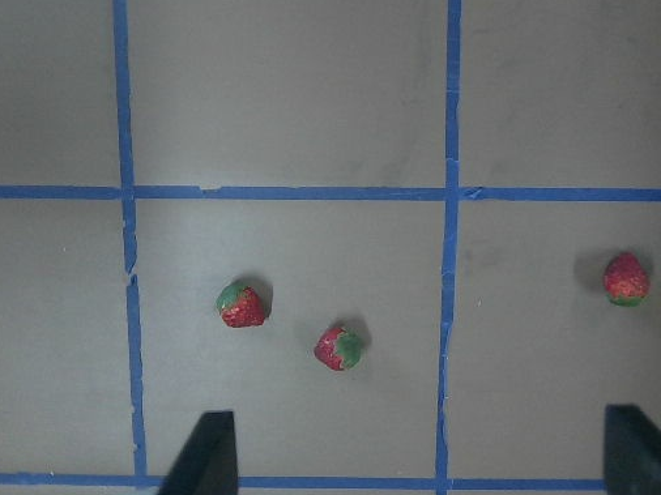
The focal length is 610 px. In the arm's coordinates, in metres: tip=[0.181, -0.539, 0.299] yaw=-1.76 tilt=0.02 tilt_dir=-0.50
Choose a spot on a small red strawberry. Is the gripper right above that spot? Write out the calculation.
Small red strawberry: at (625, 277)
Spot straight below the gripper: (387, 246)
Gap right in the image ≈ 0.173 m
Gap up in the image ≈ -0.024 m
Image right, in the arm's axes = (cos(yaw), sin(yaw)) = (cos(-1.76), sin(-1.76)) = (-0.188, -0.982)
Image up, in the arm's axes = (-sin(yaw), cos(yaw)) = (0.982, -0.188)
Move = gap right × image right + gap up × image up = 0.173 × (-0.188, -0.982) + (-0.024) × (0.982, -0.188) = (-0.056, -0.165) m
Goal = tip + move = (0.181, -0.539) + (-0.056, -0.165) = (0.125, -0.704) m
Distance to move = √((-0.056)² + (-0.165)²) = 0.174 m
Lined up (within 0.02 m)? 0.174 ≥ 0.02, so no
